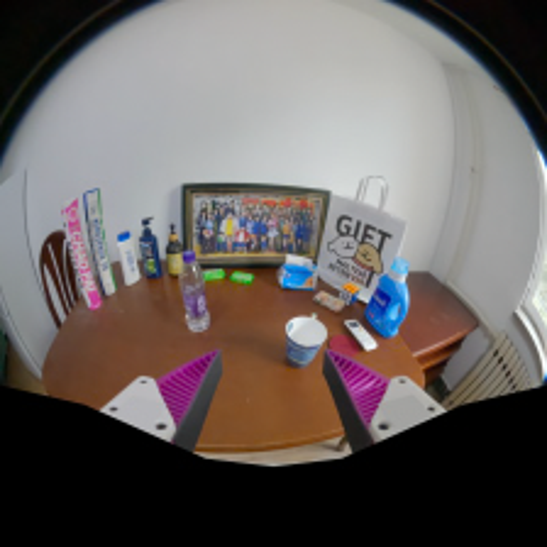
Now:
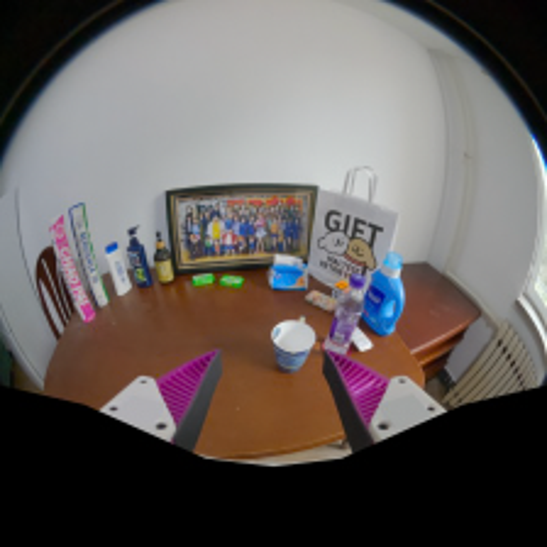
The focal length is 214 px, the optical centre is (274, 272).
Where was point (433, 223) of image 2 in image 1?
[437, 234]
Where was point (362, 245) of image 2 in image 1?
[371, 250]
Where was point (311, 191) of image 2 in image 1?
[323, 196]
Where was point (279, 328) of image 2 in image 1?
[292, 323]
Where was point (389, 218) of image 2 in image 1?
[398, 226]
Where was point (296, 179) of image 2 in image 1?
[310, 183]
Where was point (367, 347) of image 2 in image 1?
[372, 347]
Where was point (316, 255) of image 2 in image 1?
[325, 257]
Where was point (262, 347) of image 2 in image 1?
[271, 343]
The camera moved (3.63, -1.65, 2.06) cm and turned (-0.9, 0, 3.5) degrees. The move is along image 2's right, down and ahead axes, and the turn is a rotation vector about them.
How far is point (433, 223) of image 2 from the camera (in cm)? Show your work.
Match in image 1: (437, 234)
Lens distortion: too large to triangulate
Estimated depth ≈ 110.3 cm
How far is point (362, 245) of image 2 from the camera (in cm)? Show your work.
Match in image 1: (371, 250)
Lens distortion: too large to triangulate
Estimated depth ≈ 65.6 cm
